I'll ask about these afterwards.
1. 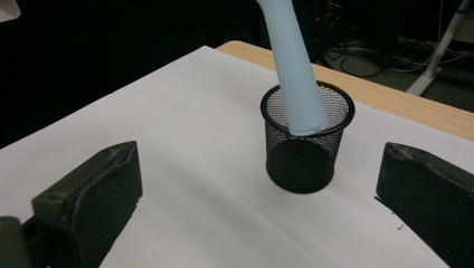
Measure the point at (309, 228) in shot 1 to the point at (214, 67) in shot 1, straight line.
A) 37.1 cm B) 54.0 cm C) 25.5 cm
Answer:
A
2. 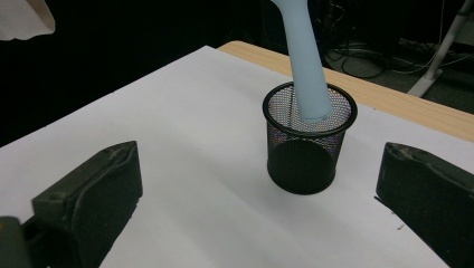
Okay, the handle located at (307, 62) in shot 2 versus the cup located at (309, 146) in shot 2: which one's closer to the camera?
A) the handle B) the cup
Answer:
A
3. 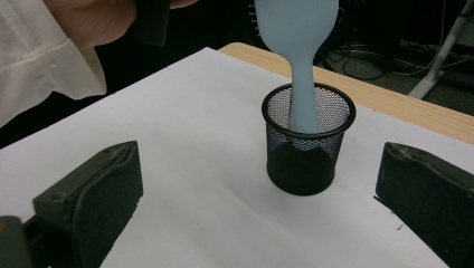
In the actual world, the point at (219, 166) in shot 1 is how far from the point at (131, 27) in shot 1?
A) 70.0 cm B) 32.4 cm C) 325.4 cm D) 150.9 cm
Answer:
A
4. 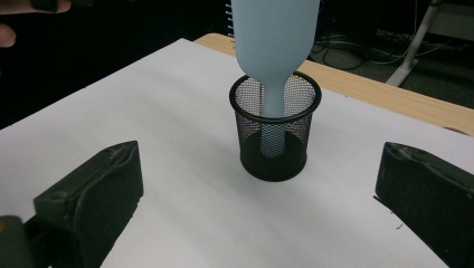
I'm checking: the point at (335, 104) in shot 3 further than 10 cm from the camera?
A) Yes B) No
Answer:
A
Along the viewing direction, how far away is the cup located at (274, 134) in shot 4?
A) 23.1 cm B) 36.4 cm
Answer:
A
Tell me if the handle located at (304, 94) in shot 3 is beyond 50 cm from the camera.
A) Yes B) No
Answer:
B
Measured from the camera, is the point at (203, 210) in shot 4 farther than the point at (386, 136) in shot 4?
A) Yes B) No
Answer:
B
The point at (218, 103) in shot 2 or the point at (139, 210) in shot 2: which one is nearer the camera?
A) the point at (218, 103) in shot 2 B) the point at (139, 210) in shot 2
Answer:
B
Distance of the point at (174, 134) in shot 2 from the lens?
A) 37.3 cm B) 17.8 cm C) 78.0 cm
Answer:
A
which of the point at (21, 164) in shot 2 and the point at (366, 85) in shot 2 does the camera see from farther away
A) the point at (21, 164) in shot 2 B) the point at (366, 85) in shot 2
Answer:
B
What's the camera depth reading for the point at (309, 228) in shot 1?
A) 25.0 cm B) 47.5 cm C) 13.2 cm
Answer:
A
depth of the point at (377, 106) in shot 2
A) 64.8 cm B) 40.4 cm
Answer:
B
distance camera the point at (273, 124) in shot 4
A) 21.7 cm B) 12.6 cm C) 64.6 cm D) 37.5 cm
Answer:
A
